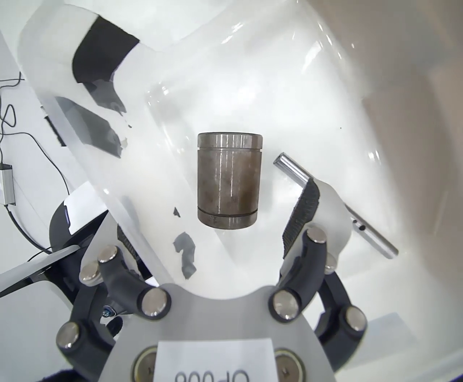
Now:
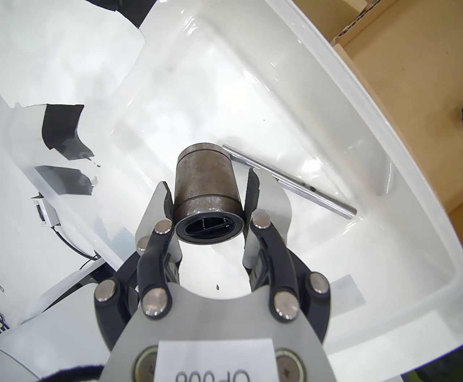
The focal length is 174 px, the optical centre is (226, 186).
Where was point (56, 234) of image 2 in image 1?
[8, 215]
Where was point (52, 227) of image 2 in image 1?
[6, 205]
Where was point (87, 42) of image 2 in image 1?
out of view
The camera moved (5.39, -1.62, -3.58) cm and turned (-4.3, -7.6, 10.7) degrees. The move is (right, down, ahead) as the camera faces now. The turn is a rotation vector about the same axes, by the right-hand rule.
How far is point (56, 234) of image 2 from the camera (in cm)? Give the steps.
Match in image 1: (8, 215)
Lens distortion: too large to triangulate
Depth by eye ≈ 133.3 cm
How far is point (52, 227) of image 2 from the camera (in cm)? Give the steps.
Match in image 1: (6, 205)
Lens distortion: too large to triangulate
Depth by eye ≈ 131.9 cm
